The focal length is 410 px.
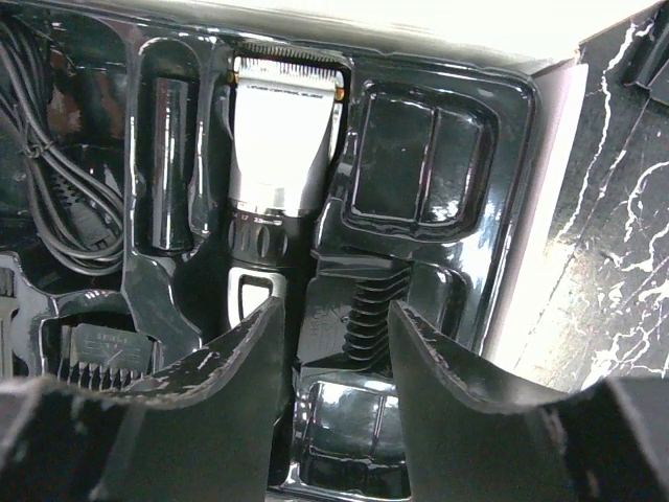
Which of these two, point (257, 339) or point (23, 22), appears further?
point (23, 22)

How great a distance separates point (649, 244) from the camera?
200 mm

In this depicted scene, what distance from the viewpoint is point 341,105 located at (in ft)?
0.517

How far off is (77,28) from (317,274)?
0.128m

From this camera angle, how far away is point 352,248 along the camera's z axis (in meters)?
0.160

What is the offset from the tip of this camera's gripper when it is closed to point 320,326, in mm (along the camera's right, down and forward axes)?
(-6, 10, 19)

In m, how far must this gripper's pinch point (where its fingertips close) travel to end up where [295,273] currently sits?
0.025

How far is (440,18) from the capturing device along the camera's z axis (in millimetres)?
131

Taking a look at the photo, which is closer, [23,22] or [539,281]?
[23,22]

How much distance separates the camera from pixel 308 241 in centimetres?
16.2

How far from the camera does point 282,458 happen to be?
18.9 centimetres

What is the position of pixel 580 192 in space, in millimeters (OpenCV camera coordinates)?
(117, -30, 197)

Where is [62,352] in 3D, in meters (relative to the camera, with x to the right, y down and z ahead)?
(-0.123, 0.043, 0.180)

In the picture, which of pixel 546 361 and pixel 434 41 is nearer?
pixel 434 41

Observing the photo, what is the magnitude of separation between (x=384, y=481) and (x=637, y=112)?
0.206 meters

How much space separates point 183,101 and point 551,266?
0.185 meters

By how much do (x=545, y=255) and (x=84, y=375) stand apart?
224mm

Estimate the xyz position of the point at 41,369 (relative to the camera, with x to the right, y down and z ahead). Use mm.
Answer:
(-131, 50, 178)

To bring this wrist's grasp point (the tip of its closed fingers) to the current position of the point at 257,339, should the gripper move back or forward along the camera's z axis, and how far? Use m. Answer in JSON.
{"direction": "back", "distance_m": 0.044}

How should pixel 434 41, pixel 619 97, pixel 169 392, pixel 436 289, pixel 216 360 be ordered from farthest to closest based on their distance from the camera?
pixel 619 97 > pixel 436 289 > pixel 434 41 > pixel 216 360 > pixel 169 392

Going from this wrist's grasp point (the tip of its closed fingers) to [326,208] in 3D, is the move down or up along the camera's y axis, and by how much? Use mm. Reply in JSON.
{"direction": "up", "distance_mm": 37}

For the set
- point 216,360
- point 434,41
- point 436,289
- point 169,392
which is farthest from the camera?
point 436,289

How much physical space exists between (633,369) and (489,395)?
8.12 inches

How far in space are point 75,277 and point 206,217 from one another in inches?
2.62

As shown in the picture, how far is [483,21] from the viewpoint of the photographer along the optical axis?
0.129 meters

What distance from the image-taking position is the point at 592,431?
32 millimetres

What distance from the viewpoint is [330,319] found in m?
0.168
